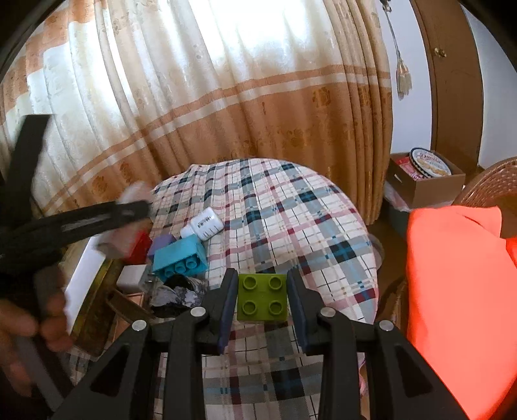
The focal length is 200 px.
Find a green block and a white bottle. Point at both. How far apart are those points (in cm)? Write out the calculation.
Green block: at (262, 293), depth ≈ 12.0 cm
White bottle: at (205, 225), depth ≈ 25.2 cm
Difference across the image ≈ 8.4 cm
Depth difference = 25.2 − 12.0 = 13.2 cm
Distance = √(difference across the image² + depth difference²) = √(8.4² + 13.2²) = 15.6 cm
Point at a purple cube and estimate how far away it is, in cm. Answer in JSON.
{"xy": [160, 239], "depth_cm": 27.3}
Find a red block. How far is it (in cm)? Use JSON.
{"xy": [139, 254], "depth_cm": 26.4}
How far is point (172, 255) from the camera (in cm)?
22.0
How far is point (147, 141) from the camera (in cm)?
57.5
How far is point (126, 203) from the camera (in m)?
0.149
